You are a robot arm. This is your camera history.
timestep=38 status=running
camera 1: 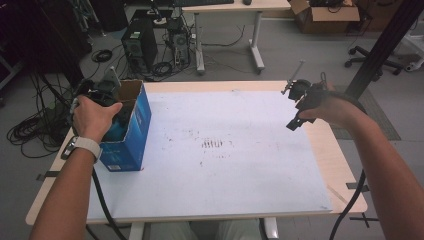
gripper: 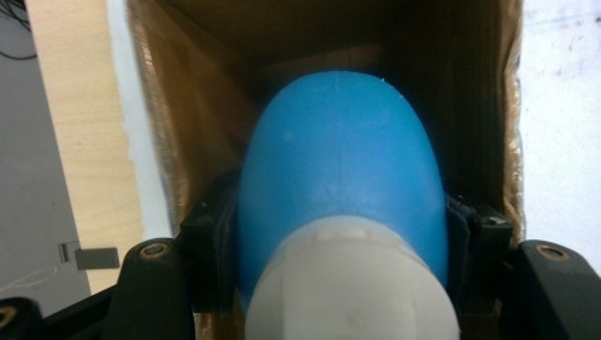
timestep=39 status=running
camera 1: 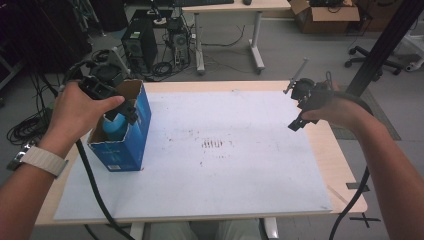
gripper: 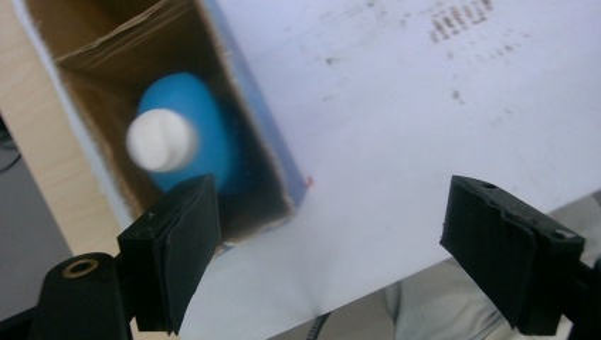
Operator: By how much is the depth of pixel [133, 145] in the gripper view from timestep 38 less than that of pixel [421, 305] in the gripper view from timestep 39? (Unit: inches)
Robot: 8.1
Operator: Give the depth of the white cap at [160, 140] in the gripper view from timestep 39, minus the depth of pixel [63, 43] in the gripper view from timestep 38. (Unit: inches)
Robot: -4.6
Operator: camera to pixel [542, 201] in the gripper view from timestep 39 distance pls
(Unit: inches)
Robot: 13.3
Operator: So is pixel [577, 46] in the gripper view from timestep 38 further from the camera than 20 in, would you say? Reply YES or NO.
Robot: NO
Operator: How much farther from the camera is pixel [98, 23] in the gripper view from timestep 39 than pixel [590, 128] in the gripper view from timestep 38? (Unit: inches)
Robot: 1.4
